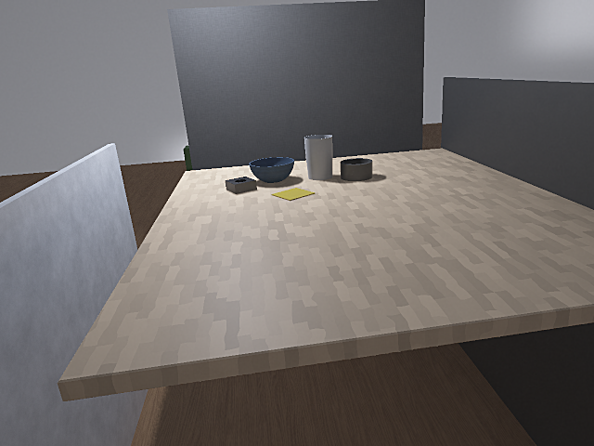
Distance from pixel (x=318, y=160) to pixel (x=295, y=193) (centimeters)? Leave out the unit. 16.5
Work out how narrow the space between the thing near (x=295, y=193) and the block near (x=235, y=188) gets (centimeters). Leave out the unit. 8.4
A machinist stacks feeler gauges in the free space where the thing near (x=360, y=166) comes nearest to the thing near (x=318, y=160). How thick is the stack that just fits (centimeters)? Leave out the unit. 2.3
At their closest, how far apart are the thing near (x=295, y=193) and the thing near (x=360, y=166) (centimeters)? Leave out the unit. 14.6
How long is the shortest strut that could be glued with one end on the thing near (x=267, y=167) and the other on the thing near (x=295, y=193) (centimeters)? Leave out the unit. 7.7
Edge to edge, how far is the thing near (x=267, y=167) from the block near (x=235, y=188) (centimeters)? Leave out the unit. 2.3
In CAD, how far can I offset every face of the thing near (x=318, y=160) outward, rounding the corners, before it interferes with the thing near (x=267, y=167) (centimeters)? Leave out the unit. 3.6
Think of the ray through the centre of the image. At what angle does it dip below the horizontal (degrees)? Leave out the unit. 19
